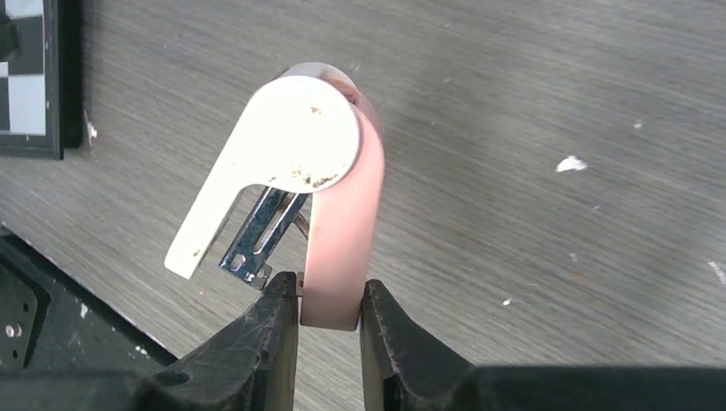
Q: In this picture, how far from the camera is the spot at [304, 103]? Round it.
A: Around 11 cm
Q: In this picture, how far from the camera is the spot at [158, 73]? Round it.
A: Around 29 cm
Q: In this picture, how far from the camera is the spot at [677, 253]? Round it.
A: Around 19 cm
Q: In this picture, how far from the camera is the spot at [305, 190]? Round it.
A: Around 11 cm
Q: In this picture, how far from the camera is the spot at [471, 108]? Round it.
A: Around 22 cm
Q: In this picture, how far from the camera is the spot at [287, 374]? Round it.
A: Around 12 cm
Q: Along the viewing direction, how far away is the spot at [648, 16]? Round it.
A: Around 19 cm
